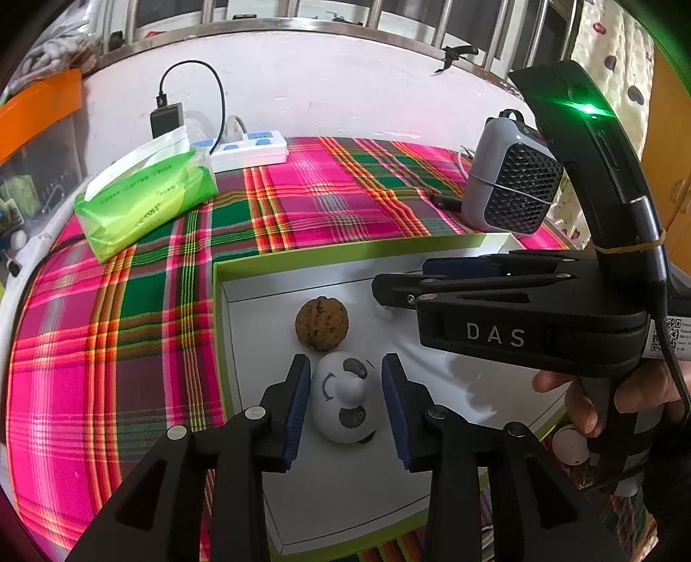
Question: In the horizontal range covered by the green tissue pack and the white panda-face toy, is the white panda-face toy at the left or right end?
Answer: right

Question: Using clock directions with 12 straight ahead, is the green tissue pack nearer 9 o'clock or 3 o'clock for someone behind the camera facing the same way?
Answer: 9 o'clock

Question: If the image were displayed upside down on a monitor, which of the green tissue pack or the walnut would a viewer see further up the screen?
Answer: the walnut

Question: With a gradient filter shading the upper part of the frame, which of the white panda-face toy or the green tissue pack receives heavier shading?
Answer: the green tissue pack

